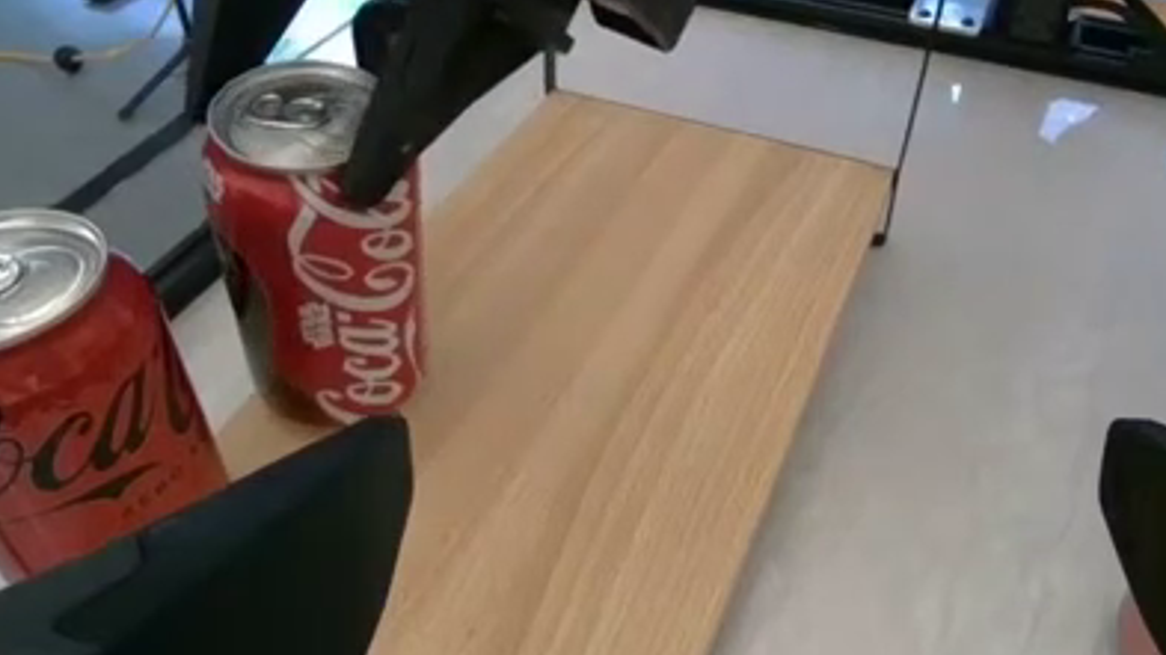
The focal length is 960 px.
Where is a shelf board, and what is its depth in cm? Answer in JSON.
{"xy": [657, 437], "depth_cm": 36.0}
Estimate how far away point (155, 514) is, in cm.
26.0
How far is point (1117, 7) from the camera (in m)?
0.694
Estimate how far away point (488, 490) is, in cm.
34.0
